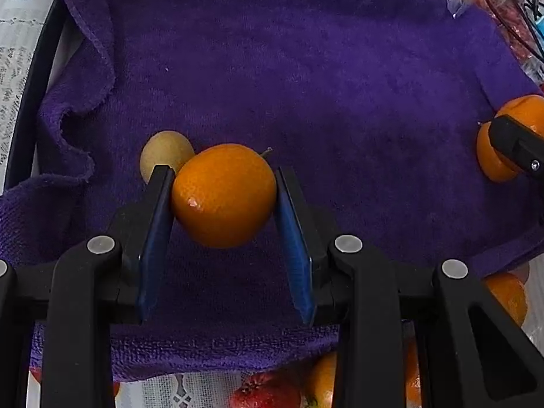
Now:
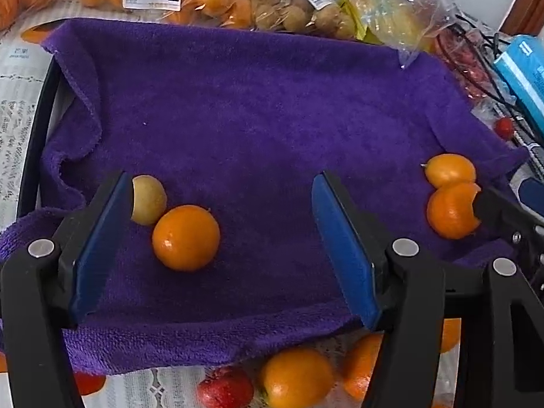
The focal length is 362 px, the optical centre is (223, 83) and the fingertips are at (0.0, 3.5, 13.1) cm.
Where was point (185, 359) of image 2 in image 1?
[219, 366]
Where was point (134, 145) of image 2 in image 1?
[155, 95]
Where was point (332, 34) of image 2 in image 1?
out of view
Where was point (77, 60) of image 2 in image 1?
out of view
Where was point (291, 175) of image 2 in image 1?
[340, 132]
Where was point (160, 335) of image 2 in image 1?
[191, 346]
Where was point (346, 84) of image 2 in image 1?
[393, 32]
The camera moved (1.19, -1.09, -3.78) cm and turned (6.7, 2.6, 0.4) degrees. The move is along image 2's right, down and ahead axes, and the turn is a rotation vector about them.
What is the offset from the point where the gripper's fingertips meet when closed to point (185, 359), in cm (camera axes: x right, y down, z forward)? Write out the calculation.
Same point in image 1: (219, 366)
Lens distortion: noticeable, but triangulation still works here
Without the rotation = (219, 366) rotated by (-6.7, -2.6, -0.4) degrees = (204, 442)
Parallax in y = 442 − 359 = 83 px
Pixels from centre = 442 − 83 = 359 px
Depth = (focal length × move down − pixels from centre × move ahead) / parallax = (362 × (-1.09) − 359 × (-3.78)) / 83 = (-394.58 − (-1357.02)) / 83 = 962.44 / 83 = 11.6 cm
Right of the camera ≈ -1.6 cm
Down from the camera ≈ 11.3 cm
Offset = (right, down, depth) − fingertips = (-1.6, 11.3, 11.6) − (0.0, 3.5, 13.1) = (-1.6, 7.8, -1.5) cm
Between the fingers? no
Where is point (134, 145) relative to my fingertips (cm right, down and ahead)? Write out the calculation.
Same point in image 1: (155, 95)
Lens distortion: small
Without the rotation = (155, 95) rotated by (-6.7, -2.6, -0.4) degrees = (137, 139)
Parallax in y = 139 − 145 = -6 px, too small to triangulate
Estimated depth ≈ 21.7 cm
Right of the camera ≈ -5.5 cm
Down from the camera ≈ 3.8 cm
Offset = (right, down, depth) − fingertips = (-5.5, 3.8, 21.7) − (0.0, 3.5, 13.1) = (-5.5, 0.3, 8.6) cm
Between the fingers? no
